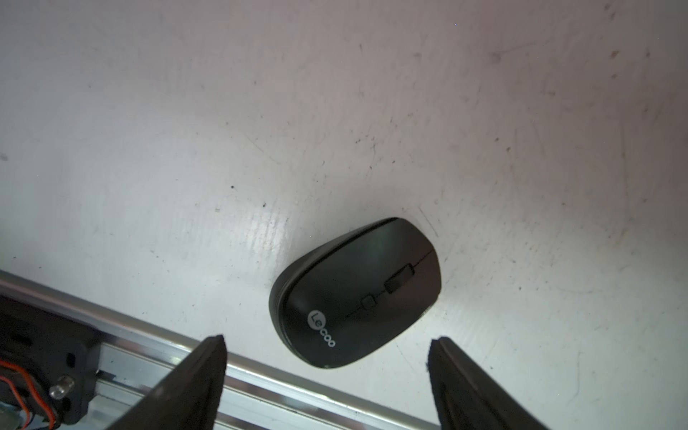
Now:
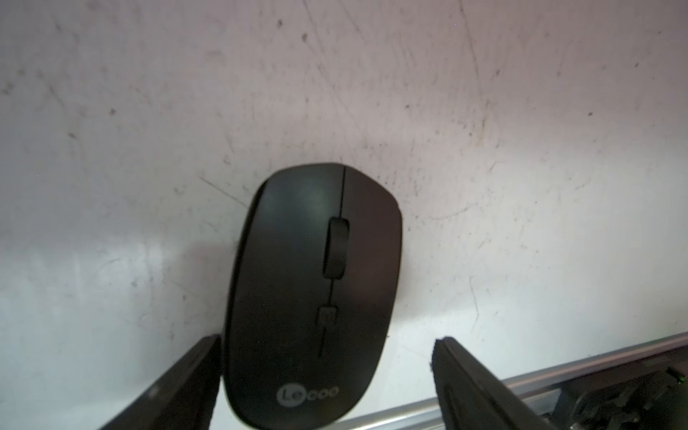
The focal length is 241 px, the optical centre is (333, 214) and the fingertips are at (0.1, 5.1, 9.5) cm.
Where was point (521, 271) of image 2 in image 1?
[633, 371]
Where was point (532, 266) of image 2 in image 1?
[647, 371]
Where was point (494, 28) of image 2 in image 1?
[648, 171]
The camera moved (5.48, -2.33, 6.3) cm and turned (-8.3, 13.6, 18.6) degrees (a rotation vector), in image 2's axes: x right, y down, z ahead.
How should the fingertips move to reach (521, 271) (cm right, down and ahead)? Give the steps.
Match in image 1: (633, 371)
Lens distortion: small, but non-square pixels can throw off triangulation
Depth ~ 14.1 cm
Right of the camera ~ 11.1 cm
Down from the camera ~ 3.1 cm
From the fingertips = (right, down, depth) - fingertips = (11.1, 3.1, 14.1) - (0.1, 5.1, 9.5) = (11.0, -2.0, 4.6) cm
Would closing now pinch that exact spot? no
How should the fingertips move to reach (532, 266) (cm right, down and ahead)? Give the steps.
Match in image 1: (647, 371)
Lens distortion: small, but non-square pixels can throw off triangulation
Depth ~ 14.3 cm
Right of the camera ~ 11.9 cm
Down from the camera ~ 2.9 cm
From the fingertips = (right, down, depth) - fingertips = (11.9, 2.9, 14.3) - (0.1, 5.1, 9.5) = (11.8, -2.2, 4.8) cm
Would closing now pinch that exact spot? no
